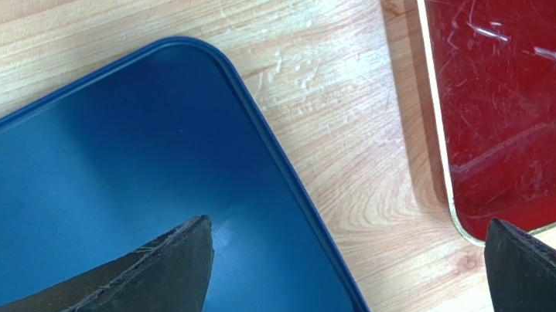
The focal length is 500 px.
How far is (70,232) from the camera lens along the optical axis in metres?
0.223

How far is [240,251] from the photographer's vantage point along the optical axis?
23.8 cm

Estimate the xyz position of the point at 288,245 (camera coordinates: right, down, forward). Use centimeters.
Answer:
(0.6, 4.3, 24.1)

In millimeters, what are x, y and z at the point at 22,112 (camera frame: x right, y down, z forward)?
(-95, -16, 205)

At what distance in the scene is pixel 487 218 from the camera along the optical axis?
0.830 feet

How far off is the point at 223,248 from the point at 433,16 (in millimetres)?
143

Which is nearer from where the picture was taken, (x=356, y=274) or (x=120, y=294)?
(x=120, y=294)

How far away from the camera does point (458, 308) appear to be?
0.270m

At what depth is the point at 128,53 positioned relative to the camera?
0.209 metres

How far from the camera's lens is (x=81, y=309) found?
0.276 feet

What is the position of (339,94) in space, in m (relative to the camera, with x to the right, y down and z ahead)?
(0.028, -0.028, 0.227)

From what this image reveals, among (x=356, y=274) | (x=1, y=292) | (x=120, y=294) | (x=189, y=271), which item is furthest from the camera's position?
(x=356, y=274)

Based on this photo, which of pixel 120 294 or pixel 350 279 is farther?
pixel 350 279

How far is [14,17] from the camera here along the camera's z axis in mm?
200

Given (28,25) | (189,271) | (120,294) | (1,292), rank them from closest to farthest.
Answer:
(120,294) < (189,271) < (28,25) < (1,292)

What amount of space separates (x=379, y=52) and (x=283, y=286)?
0.121 meters

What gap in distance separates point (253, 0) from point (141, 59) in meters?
0.051

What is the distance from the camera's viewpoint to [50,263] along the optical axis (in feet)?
0.737

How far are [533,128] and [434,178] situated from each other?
2.35 inches

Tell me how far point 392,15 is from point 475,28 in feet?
0.137

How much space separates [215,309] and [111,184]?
7.6 centimetres

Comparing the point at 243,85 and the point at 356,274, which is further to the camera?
the point at 356,274

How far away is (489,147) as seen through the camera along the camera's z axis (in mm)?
244
